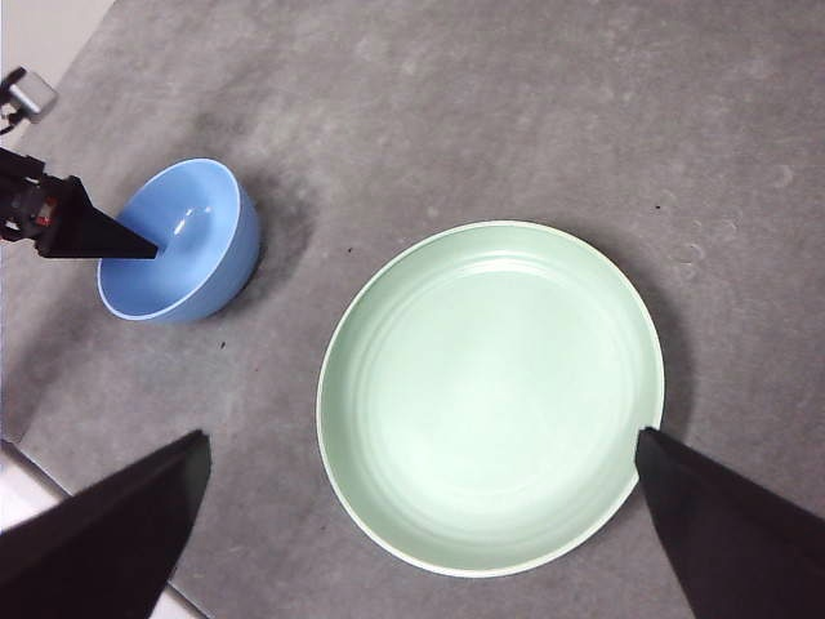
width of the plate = 19.3 cm.
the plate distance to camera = 33.9 cm.
